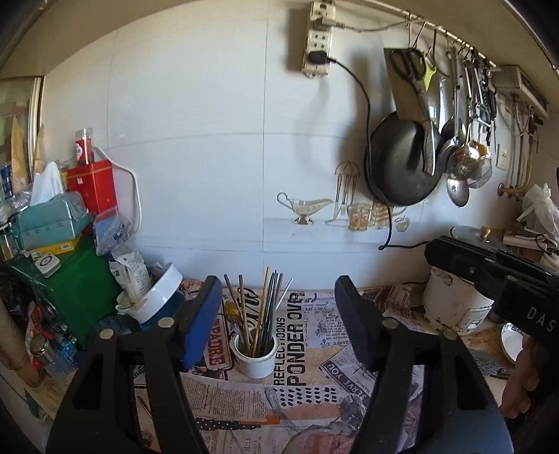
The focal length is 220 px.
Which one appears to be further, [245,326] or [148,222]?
[148,222]

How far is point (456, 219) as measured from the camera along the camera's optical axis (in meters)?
0.54

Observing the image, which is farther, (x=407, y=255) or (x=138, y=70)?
(x=407, y=255)

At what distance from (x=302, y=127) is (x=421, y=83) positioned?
0.29 metres

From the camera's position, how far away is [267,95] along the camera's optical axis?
0.41 meters

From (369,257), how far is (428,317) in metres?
0.28

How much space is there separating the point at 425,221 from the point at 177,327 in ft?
2.19

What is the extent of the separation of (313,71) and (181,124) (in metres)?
0.32

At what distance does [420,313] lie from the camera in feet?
1.81

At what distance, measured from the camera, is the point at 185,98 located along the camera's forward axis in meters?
0.41

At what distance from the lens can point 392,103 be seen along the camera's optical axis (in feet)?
1.35

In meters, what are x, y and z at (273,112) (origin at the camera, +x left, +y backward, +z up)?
(0.012, -0.431, 0.250)

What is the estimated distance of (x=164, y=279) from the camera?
440mm

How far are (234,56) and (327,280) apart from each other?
63.4cm

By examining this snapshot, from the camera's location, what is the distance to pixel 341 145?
461 millimetres

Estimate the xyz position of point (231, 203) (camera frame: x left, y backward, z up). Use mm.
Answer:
(116, -516, 56)

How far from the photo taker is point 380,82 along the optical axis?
39.2 cm

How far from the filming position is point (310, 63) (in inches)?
14.02

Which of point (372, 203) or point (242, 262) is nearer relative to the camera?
point (372, 203)

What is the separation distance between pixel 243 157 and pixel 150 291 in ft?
1.20

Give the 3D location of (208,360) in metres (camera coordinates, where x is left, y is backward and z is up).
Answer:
(0.166, -0.426, -0.314)
